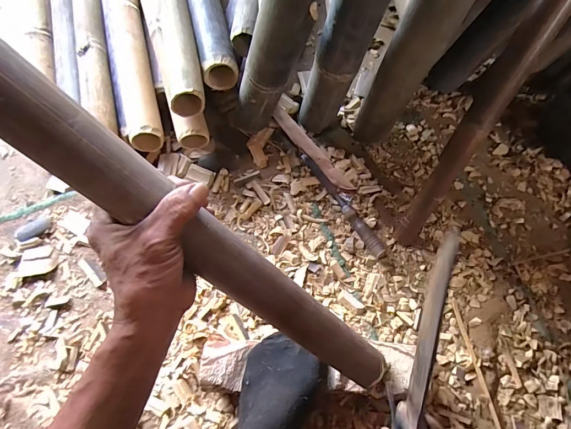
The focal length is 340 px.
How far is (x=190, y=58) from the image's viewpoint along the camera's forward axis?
575 millimetres

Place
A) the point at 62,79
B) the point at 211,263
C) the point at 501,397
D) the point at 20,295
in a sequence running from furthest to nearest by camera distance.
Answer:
1. the point at 62,79
2. the point at 20,295
3. the point at 501,397
4. the point at 211,263

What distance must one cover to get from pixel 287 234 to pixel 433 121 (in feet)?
1.247

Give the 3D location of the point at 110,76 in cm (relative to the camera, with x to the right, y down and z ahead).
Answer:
(-34.4, -27.4, 70.4)

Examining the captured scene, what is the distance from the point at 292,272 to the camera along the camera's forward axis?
1.910 ft

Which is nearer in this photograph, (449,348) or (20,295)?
(449,348)

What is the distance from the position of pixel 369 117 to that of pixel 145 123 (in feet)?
1.289

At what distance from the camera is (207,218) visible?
1.037ft

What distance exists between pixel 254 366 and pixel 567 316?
505 millimetres

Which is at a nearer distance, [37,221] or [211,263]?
[211,263]

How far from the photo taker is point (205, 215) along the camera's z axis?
12.39 inches

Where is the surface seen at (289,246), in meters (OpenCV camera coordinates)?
(0.009, 0.057, 0.598)

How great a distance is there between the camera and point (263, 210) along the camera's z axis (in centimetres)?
63.0

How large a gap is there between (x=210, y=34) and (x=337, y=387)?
630 millimetres

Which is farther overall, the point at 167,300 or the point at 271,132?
the point at 271,132

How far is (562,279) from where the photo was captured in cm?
52.1

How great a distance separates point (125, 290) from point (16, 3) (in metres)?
1.057

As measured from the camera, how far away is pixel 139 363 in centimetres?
28.4

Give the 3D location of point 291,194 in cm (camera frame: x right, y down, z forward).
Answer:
(1.4, -3.8, 63.3)

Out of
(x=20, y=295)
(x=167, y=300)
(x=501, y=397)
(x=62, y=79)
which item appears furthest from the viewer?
(x=62, y=79)

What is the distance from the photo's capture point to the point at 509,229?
566mm

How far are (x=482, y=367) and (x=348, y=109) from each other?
52.3 centimetres

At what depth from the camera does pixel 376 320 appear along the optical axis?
0.541 m
